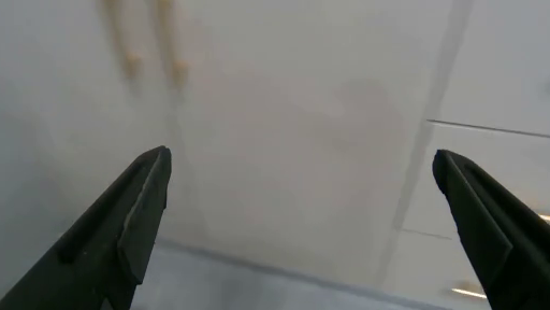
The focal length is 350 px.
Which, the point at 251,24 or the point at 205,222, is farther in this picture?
the point at 205,222

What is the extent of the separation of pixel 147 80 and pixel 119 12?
0.104 meters

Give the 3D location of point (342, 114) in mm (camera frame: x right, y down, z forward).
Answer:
(94, -55, 486)

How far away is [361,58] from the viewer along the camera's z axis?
428mm

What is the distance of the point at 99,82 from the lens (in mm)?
586

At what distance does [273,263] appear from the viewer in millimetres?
800

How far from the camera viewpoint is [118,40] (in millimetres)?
517

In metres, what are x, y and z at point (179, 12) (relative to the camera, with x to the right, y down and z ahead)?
(-0.123, -0.184, 0.460)

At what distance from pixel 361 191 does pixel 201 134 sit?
28.2 centimetres

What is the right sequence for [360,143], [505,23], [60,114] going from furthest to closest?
[60,114] > [360,143] > [505,23]

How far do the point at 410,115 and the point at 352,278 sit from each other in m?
0.414

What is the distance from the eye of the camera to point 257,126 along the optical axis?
1.783 feet

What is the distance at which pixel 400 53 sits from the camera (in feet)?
1.348

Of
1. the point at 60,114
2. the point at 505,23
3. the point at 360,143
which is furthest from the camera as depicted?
the point at 60,114

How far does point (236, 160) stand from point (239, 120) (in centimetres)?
9.0

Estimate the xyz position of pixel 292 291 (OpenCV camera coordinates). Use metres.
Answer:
(0.044, 0.330, 0.836)

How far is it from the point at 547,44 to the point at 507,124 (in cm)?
10.0

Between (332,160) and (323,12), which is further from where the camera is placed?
(332,160)

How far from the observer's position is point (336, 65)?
443mm

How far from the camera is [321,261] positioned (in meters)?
0.724

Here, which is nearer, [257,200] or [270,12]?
[270,12]

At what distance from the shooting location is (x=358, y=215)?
1.987 feet

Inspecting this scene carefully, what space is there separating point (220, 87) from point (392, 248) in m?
0.415
